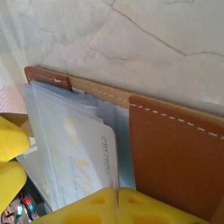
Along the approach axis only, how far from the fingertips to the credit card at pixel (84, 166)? It's 17 mm.
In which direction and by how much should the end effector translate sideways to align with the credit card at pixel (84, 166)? Maybe 15 mm to the left.
